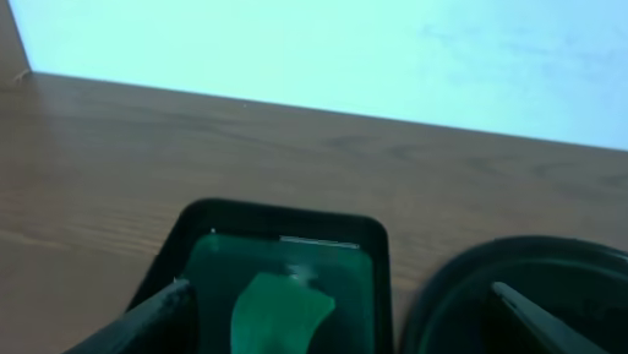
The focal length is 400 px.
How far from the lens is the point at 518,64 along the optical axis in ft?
1.784

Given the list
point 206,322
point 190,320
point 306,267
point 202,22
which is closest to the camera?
point 190,320

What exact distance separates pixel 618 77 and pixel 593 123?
0.247ft

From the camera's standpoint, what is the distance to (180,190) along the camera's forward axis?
45.8 cm

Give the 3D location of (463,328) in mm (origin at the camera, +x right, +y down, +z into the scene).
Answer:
(124, 126, 324)

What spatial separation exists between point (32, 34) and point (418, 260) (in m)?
0.660

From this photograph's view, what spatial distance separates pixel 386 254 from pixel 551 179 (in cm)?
31.5

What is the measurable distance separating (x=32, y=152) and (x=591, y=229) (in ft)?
2.206

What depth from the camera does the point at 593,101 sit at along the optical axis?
1.835 feet

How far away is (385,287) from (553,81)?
42.7cm

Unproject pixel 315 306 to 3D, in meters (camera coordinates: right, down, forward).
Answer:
(0.002, 0.099, 0.309)

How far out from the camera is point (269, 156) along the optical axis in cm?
52.4

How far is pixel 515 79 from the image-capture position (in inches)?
21.94

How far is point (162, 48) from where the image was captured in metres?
0.610

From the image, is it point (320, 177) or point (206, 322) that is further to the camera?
point (320, 177)

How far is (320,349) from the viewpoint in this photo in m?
0.308

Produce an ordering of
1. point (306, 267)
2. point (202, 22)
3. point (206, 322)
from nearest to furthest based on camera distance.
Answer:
point (206, 322)
point (306, 267)
point (202, 22)

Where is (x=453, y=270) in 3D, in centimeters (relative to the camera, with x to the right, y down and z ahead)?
(13.5, 9.0, 37.8)

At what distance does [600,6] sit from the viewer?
48.6 cm

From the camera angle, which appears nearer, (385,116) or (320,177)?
(320,177)

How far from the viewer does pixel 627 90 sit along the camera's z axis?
21.38 inches

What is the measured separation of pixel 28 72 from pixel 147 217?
0.445 m

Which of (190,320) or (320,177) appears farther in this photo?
(320,177)
